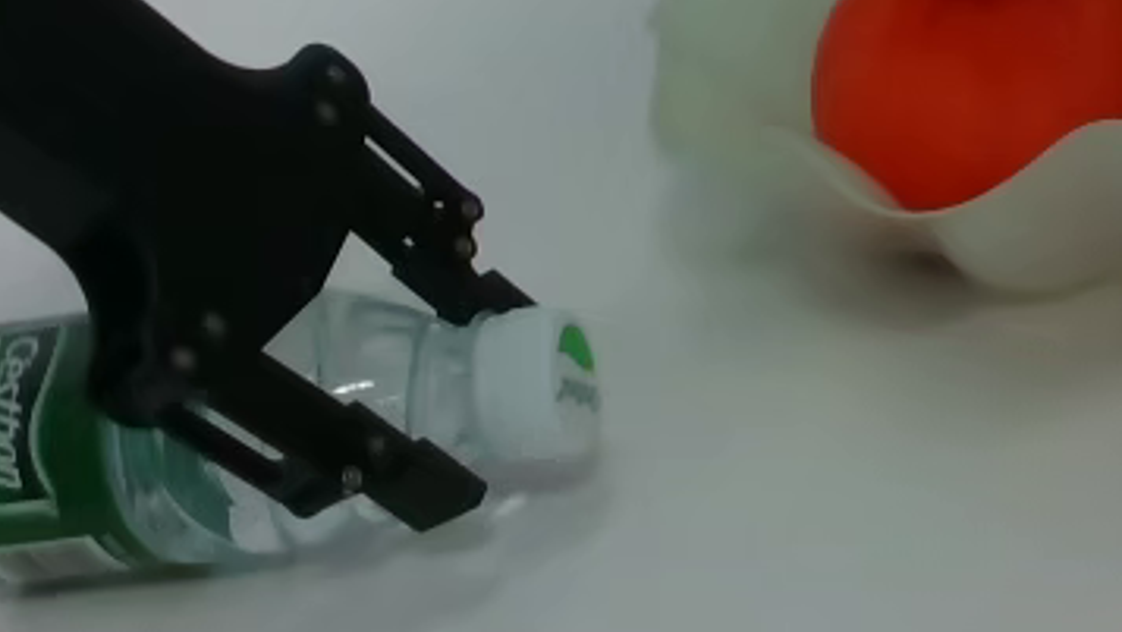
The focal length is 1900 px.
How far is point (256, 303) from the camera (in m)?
0.34
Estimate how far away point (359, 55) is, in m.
0.65
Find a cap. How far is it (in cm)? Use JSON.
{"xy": [539, 400], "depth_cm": 38.9}
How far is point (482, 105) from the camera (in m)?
0.59
